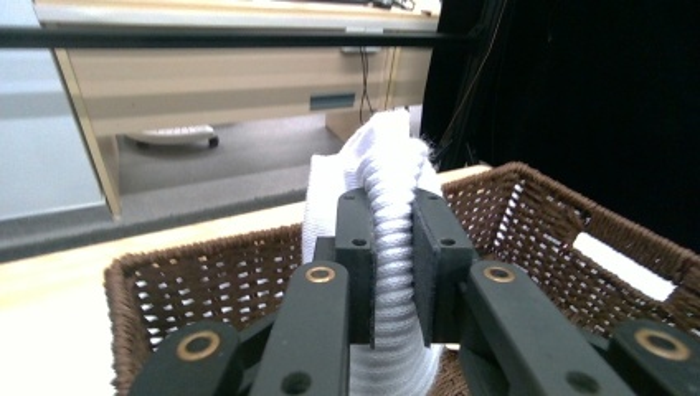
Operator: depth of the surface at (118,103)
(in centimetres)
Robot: 118.8cm
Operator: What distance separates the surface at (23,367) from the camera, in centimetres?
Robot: 27.5cm
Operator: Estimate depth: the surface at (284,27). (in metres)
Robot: 1.259m
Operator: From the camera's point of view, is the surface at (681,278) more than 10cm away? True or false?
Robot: true
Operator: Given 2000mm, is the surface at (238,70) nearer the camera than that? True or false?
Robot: true
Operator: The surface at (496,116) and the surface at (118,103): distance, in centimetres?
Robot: 147.0cm
